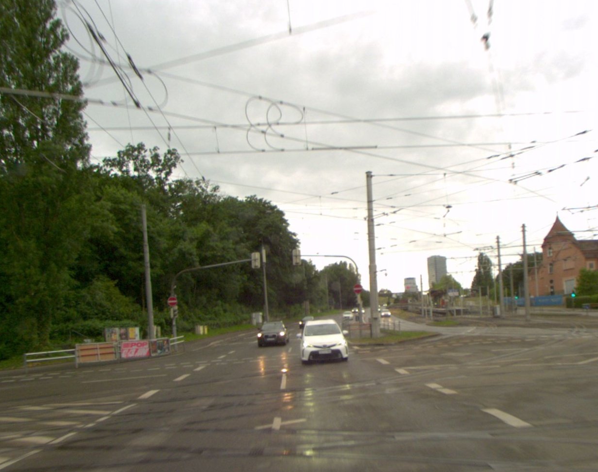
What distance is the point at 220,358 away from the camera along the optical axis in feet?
69.5

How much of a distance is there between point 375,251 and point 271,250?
46700 millimetres

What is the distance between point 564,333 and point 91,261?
1548 inches

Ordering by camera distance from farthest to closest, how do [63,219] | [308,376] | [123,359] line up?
1. [63,219]
2. [123,359]
3. [308,376]

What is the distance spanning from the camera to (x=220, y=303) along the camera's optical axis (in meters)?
55.0

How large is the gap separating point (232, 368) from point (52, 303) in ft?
51.8

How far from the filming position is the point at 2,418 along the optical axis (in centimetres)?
916

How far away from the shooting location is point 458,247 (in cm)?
4940

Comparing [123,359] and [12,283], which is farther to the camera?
[12,283]

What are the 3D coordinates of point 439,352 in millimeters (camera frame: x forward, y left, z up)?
(9123, -3054, -2466)

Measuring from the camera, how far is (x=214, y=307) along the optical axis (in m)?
52.8

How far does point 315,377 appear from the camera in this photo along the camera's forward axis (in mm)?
12526

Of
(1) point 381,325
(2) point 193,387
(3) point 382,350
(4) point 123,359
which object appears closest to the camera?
(3) point 382,350

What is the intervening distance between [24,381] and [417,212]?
20.3 metres

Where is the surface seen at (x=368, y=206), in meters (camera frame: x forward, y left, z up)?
(27.40, -4.21, 1.64)

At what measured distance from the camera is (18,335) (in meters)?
24.6

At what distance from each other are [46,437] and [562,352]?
943cm

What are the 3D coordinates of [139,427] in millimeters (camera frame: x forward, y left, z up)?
(7437, 2827, -3361)

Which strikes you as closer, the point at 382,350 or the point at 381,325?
the point at 382,350

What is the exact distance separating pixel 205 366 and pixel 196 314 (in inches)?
1151

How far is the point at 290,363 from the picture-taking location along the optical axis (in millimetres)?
17387

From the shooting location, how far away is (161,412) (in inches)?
347

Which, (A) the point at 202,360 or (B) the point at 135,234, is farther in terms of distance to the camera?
(B) the point at 135,234
